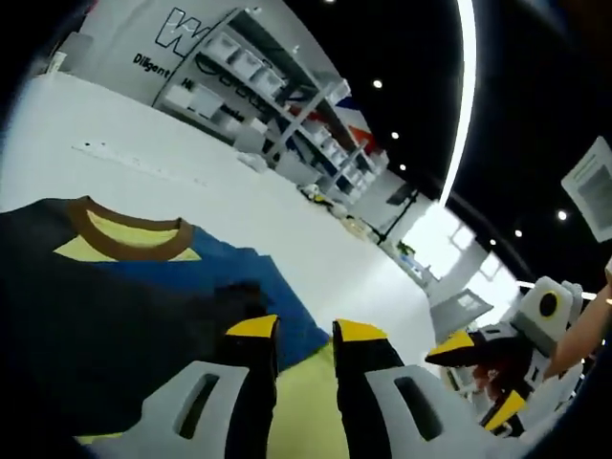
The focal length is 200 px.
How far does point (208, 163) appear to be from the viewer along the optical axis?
1.540ft

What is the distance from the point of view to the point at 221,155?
2.082 ft

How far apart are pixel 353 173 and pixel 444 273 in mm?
3777

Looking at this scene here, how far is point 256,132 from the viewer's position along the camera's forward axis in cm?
202.2

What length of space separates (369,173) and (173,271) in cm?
513.8

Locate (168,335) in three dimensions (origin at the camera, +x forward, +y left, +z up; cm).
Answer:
(9.9, 9.5, -7.2)

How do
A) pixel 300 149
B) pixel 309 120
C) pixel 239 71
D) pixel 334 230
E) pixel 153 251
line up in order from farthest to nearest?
pixel 300 149
pixel 309 120
pixel 239 71
pixel 334 230
pixel 153 251

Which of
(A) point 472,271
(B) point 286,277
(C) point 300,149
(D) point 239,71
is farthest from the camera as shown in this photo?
(A) point 472,271

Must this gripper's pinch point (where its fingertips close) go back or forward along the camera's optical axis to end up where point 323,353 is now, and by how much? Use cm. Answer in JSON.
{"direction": "forward", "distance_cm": 6.7}

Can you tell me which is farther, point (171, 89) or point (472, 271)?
point (472, 271)

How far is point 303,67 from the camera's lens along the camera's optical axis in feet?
5.707

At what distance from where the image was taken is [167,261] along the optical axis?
150mm

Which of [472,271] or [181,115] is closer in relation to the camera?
[181,115]

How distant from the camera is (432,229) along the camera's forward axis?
5.046m

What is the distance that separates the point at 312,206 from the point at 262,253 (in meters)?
0.759

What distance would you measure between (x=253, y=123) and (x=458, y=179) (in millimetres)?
4520

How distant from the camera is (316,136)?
270.4 cm

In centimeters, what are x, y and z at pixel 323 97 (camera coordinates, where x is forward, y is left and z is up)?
(213.3, -17.1, 163.4)

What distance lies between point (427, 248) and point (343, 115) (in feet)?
13.457

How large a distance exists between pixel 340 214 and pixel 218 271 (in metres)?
1.163

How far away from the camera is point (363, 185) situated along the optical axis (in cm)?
464.7

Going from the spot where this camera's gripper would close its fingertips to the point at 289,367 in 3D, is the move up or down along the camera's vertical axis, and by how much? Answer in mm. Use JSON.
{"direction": "down", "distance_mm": 72}

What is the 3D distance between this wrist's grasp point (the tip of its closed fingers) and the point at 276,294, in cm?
10.9

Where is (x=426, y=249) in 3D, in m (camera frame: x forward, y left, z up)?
(5.012, -3.247, -0.558)

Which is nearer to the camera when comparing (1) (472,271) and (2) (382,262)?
(2) (382,262)

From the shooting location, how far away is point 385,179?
18.797ft

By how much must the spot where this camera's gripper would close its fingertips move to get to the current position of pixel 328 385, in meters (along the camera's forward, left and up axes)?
(0.028, -0.020, -0.100)
